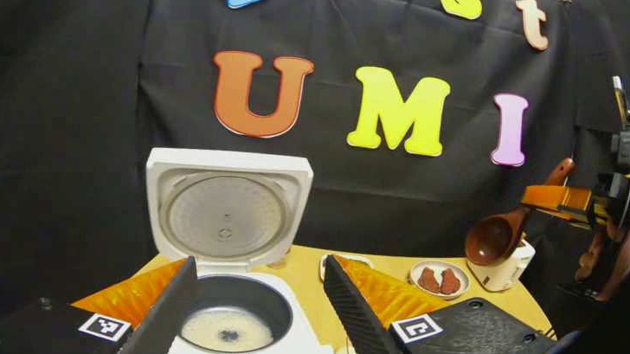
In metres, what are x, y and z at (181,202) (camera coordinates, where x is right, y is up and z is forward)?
(-0.180, -0.044, 0.346)

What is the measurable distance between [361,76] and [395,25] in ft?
0.756

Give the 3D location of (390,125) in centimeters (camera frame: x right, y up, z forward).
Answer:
(24.1, 17.6, 82.9)

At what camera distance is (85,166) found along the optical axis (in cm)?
59.6

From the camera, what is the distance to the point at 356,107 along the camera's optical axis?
81.8 cm

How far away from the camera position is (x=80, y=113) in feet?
1.758

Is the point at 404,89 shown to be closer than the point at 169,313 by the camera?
No

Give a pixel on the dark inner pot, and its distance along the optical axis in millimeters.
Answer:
(229, 328), 405 millimeters

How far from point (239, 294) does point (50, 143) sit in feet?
2.096

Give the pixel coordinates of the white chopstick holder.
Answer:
(505, 273)

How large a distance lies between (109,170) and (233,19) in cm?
68.2

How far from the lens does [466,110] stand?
0.810 meters

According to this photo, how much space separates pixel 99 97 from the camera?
1.904 ft

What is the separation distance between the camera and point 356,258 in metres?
0.775

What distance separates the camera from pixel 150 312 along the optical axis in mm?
82

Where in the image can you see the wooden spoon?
(494, 236)

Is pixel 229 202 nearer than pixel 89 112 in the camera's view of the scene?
Yes

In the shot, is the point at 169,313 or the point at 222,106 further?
the point at 222,106

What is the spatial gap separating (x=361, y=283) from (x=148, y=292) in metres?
0.099

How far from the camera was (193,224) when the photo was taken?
0.377 meters
